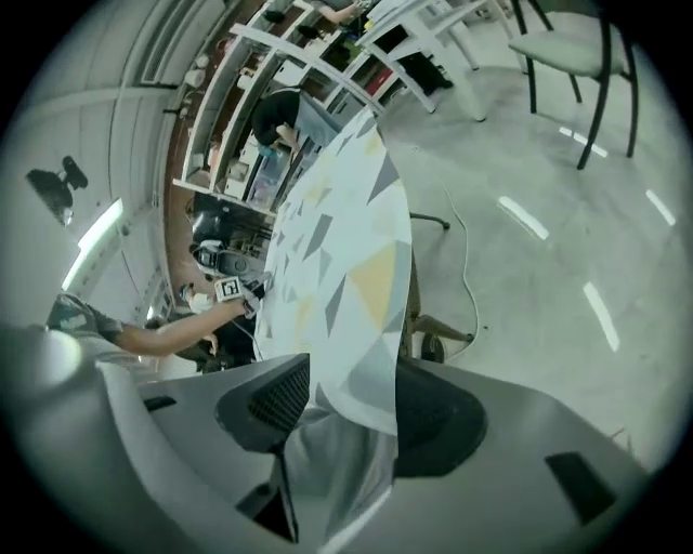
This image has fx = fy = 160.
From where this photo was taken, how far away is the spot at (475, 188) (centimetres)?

65.2 centimetres

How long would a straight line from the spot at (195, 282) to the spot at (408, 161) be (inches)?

200.4 inches

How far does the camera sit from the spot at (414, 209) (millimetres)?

922 millimetres

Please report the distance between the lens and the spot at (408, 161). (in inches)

40.9 inches

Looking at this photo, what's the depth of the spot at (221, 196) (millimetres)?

1760 millimetres

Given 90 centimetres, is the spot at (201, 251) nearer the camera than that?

No

